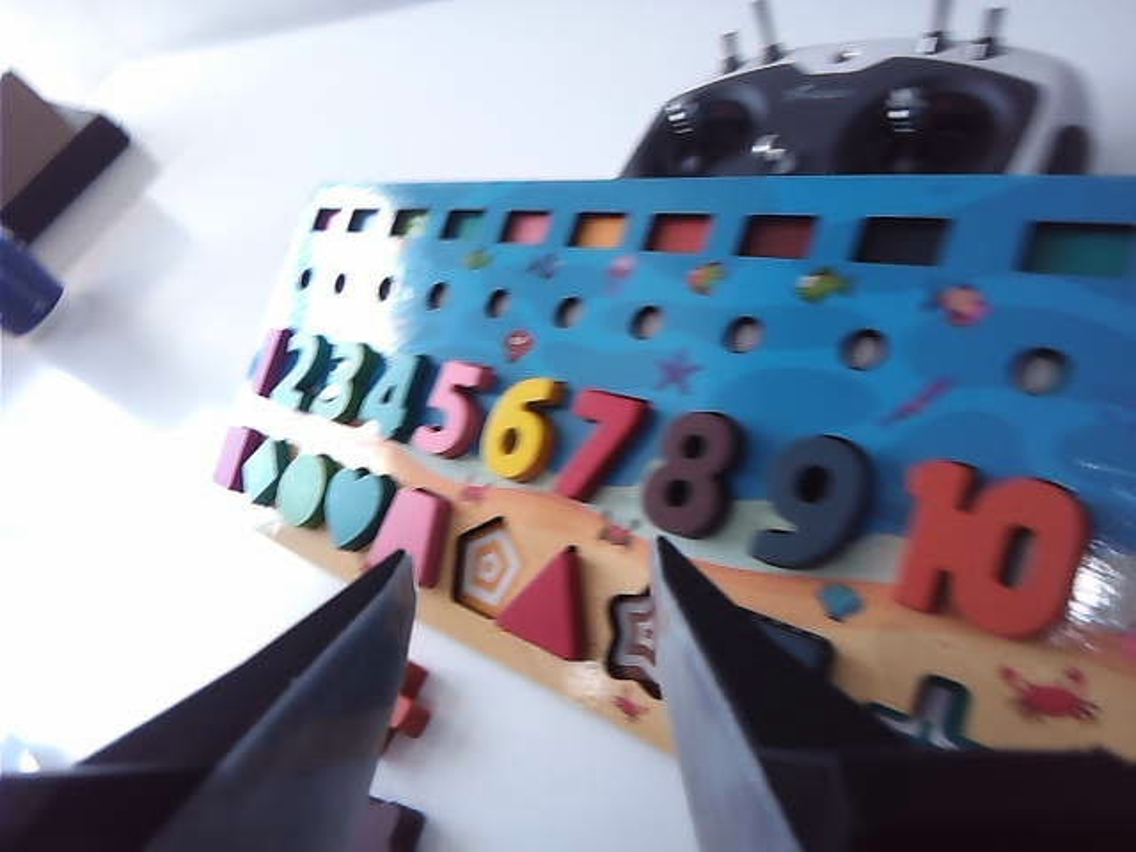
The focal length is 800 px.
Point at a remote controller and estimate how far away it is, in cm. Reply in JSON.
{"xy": [851, 109], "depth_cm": 28.5}
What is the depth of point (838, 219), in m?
0.247
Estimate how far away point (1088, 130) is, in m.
0.249
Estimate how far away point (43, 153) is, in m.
0.788
